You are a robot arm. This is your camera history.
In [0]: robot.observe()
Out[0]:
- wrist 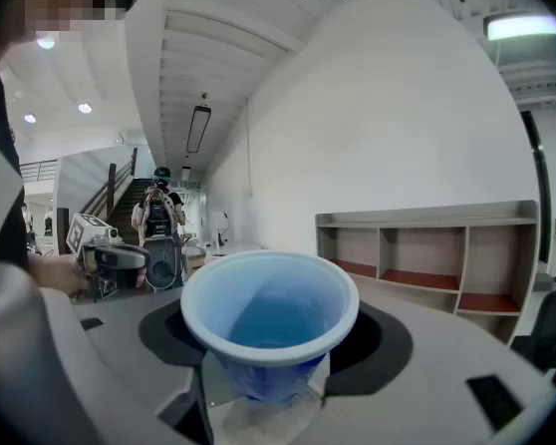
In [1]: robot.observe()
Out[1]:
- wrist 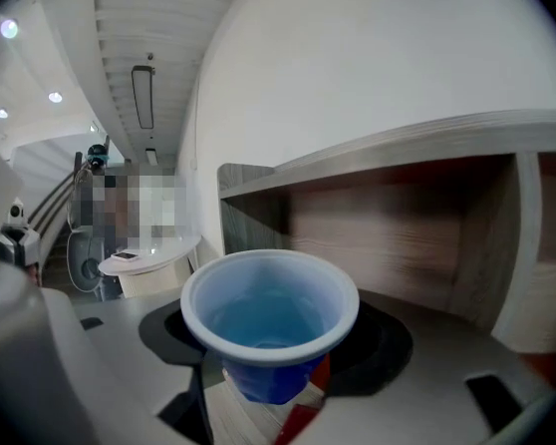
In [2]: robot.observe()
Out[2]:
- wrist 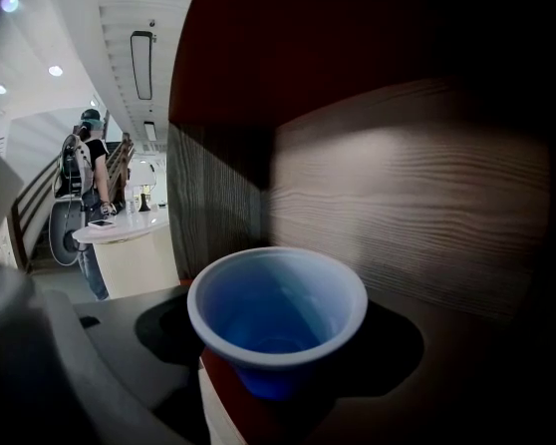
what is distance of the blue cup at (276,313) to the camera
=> Around 10.9 cm.
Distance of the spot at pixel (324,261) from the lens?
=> Somewhere near 9.9 cm.
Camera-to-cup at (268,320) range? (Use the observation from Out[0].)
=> Roughly 10.5 cm.
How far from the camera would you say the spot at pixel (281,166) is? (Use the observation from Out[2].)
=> That's 18.4 cm.
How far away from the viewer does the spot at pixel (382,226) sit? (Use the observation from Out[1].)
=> 17.3 cm or so.
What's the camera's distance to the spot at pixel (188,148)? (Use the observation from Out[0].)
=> The camera is 214.7 cm from the spot at pixel (188,148).
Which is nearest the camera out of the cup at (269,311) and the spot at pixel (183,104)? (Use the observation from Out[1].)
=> The cup at (269,311) is the nearer one.
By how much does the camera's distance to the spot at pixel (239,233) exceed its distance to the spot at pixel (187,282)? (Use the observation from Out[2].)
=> Approximately 4.9 cm.
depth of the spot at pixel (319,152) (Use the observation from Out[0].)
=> Approximately 85.7 cm.
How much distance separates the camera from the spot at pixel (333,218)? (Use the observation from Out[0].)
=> Its depth is about 80.4 cm.
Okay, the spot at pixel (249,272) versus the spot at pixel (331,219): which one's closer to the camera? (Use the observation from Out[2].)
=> Closer: the spot at pixel (249,272)
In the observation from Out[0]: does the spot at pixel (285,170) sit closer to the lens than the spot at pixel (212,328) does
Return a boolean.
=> false
